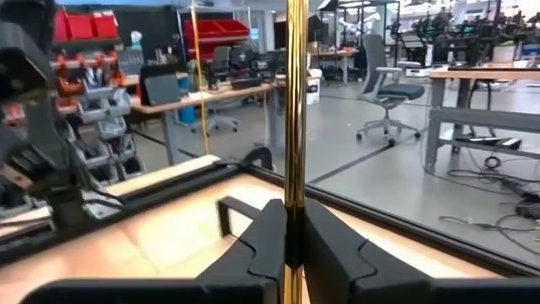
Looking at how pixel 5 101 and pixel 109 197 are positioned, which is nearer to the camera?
pixel 5 101

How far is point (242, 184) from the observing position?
70.2cm

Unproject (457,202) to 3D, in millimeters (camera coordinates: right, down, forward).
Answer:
(1309, 353, 2293)

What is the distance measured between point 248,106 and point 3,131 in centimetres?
509.3

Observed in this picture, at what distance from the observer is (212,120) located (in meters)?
4.446

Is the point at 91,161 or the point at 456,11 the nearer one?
the point at 91,161

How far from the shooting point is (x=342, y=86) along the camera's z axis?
18.935ft

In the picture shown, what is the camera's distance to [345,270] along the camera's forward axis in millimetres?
61

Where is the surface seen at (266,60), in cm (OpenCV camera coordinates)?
(-3.6, -90.0, 320.8)

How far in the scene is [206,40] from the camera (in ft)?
15.596

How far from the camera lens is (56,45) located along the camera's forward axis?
179.0 cm

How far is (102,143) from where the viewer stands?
2041mm

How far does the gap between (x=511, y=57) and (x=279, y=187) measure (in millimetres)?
2630

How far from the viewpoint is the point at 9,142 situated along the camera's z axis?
0.756 feet

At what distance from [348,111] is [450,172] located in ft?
7.575

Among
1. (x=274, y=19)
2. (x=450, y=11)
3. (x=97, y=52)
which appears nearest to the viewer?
(x=97, y=52)

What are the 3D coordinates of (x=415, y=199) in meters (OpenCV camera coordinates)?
(1.052, 0.344, 2.373)

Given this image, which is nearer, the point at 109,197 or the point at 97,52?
the point at 109,197

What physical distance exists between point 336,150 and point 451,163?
1.051m

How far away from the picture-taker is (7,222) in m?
0.573

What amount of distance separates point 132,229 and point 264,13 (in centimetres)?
541.4

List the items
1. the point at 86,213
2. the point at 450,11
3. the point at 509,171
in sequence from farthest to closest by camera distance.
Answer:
1. the point at 450,11
2. the point at 509,171
3. the point at 86,213

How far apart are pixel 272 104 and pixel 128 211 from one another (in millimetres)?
2710
